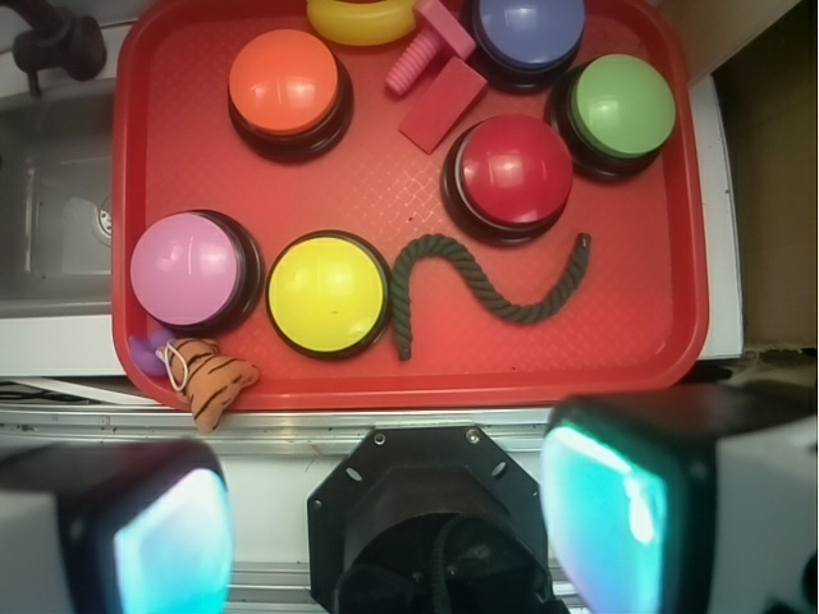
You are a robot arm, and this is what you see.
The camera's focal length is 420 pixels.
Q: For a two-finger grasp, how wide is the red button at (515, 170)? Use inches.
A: I'd say 2.9 inches.
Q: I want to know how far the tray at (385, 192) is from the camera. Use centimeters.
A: Depth: 29.6 centimeters.
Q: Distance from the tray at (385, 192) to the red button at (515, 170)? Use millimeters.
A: Somewhere around 88 millimeters.
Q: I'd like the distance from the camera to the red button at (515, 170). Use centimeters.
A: Its depth is about 26.1 centimeters.
